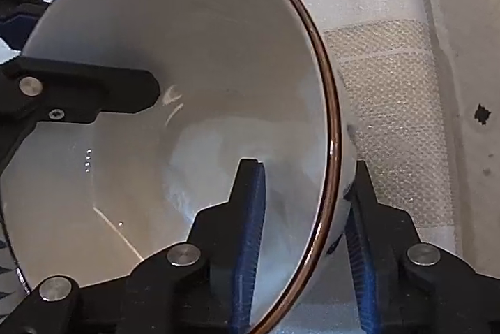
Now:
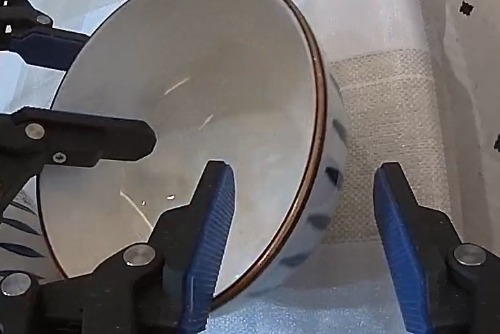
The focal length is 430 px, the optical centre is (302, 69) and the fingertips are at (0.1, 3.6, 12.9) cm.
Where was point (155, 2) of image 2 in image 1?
out of view
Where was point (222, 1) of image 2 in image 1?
out of view
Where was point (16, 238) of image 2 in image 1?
out of view
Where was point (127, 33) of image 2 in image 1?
[91, 2]
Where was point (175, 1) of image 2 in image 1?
out of view
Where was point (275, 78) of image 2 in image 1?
[260, 53]
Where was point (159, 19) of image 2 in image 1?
out of view
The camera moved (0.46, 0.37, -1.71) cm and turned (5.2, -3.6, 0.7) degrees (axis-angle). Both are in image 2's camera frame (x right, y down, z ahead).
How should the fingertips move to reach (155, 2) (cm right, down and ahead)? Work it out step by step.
Same point in image 1: out of view, so can't triangulate
Depth ≈ 14.8 cm
Right of the camera ≈ -5.3 cm
Down from the camera ≈ -2.4 cm
Offset = (right, down, depth) - fingertips = (-5.3, -2.4, 14.8) - (0.1, 3.6, 12.9) = (-5.4, -6.0, 1.9) cm
Between the fingers? no
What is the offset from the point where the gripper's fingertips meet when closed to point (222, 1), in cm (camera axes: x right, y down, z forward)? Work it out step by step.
Same point in image 1: out of view, so can't triangulate
Depth ≈ 14.1 cm
Right of the camera = (x - centre x) · depth / focal length = (222 - 302) · 14.1 / 430 = -2.6 cm
Down from the camera = (y - centre y) · depth / focal length = (1 - 69) · 14.1 / 430 = -2.2 cm
Offset = (right, down, depth) - fingertips = (-2.6, -2.2, 14.1) - (0.1, 3.6, 12.9) = (-2.7, -5.8, 1.2) cm
Between the fingers? no
